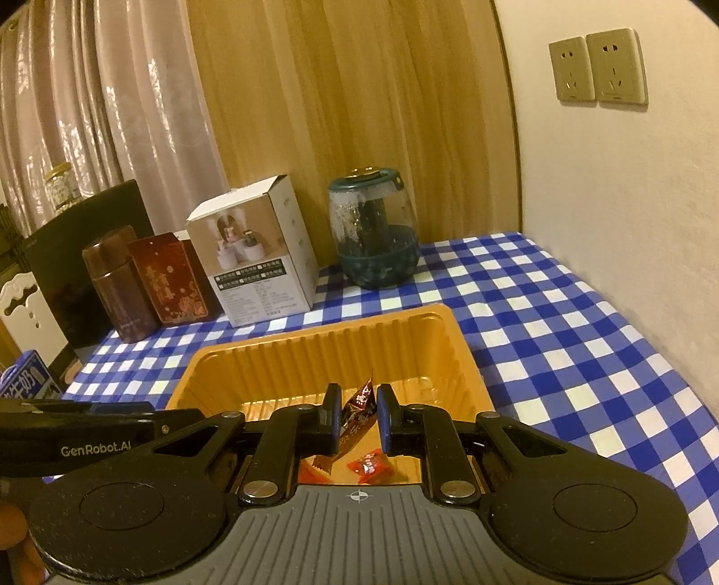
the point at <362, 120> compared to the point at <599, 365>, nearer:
The point at <599, 365>.
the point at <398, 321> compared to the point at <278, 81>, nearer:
The point at <398, 321>.
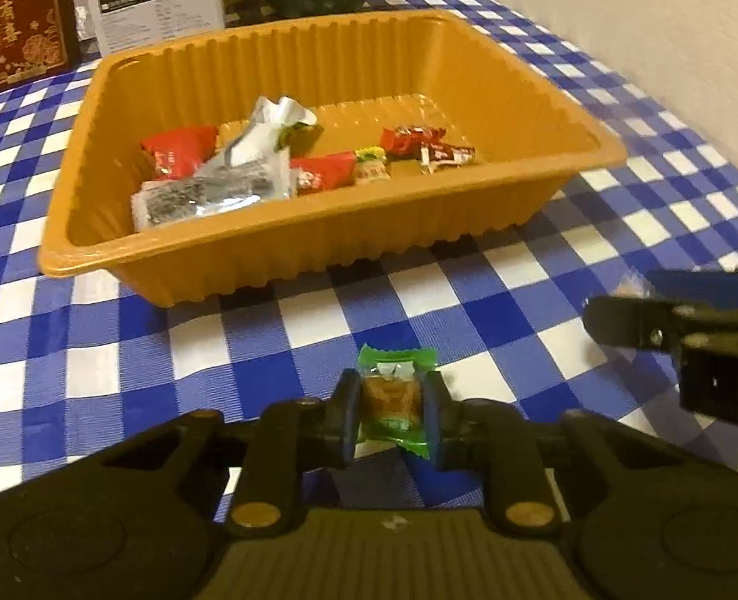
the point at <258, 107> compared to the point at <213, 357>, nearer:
The point at <213, 357>.
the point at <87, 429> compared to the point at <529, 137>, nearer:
The point at <87, 429>.
